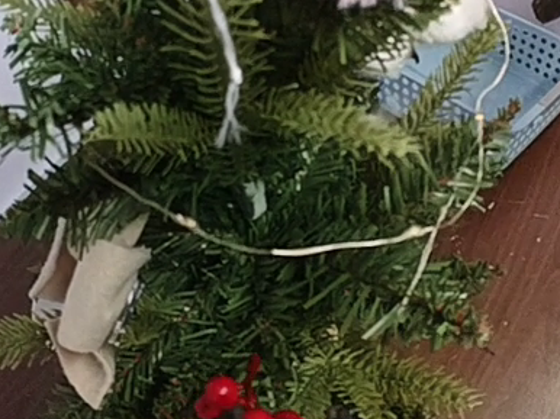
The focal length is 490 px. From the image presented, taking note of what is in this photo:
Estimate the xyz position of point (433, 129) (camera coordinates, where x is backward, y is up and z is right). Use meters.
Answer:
(-0.205, 0.034, 0.067)

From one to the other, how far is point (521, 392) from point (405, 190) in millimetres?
293

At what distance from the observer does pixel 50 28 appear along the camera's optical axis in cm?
14.2

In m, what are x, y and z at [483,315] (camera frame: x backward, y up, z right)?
(-0.417, -0.099, 0.187)

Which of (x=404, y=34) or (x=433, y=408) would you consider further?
(x=433, y=408)

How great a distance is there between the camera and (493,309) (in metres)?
0.419

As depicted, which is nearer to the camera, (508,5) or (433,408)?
(433,408)

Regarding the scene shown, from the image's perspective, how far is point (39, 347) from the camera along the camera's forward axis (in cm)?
17.5

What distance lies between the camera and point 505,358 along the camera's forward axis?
0.388m

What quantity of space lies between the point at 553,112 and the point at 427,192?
0.455 meters

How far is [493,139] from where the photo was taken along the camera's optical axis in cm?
17.2

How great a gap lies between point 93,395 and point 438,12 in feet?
0.555

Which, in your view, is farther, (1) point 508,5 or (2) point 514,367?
(1) point 508,5

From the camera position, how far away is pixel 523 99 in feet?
1.884

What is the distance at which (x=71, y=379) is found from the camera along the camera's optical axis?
167 mm

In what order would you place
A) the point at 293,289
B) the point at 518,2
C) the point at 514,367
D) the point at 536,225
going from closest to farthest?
the point at 293,289
the point at 514,367
the point at 536,225
the point at 518,2

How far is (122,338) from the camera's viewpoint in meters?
0.164

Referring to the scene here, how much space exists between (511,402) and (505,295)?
10.5cm

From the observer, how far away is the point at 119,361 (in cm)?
17.2

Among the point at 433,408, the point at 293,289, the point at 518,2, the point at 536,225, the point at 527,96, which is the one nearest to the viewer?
the point at 433,408

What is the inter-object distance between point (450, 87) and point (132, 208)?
0.146m

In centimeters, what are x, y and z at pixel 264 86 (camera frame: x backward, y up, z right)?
(-13.7, 3.5, -0.4)

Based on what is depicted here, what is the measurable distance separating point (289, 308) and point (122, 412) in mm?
75
